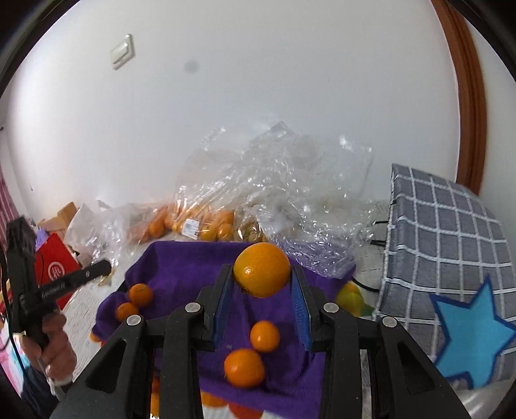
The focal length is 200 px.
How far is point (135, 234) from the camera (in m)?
0.405
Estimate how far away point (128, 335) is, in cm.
5.2
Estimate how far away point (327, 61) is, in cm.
27.2
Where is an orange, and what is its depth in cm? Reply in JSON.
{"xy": [262, 268], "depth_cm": 10.9}
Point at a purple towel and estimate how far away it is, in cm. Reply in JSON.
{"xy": [176, 269], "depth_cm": 33.0}
